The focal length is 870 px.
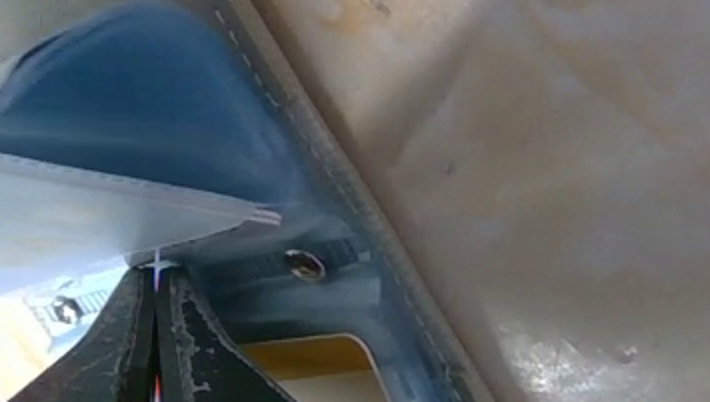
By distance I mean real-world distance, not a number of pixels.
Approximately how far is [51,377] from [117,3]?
0.053 metres

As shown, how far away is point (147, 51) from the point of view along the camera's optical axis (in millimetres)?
112

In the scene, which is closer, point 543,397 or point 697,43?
point 697,43

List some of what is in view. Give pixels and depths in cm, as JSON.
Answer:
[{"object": "card", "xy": [63, 213], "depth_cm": 11.9}]

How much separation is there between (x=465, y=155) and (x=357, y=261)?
0.074 feet

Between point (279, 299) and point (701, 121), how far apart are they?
6.2 centimetres

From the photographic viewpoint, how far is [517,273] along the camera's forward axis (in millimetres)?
113

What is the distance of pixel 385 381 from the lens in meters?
0.126

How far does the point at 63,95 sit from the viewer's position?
4.58 inches

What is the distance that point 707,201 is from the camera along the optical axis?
95 mm

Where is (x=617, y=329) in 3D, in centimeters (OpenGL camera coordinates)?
(3.0, -1.5, -10.9)

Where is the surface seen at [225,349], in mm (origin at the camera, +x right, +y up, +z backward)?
(-16, -18, -104)

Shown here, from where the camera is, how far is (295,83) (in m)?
0.113

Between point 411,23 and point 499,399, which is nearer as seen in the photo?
point 411,23

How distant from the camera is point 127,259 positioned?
13.4cm

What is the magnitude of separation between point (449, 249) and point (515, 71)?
0.091ft

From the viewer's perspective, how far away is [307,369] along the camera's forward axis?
0.131 m
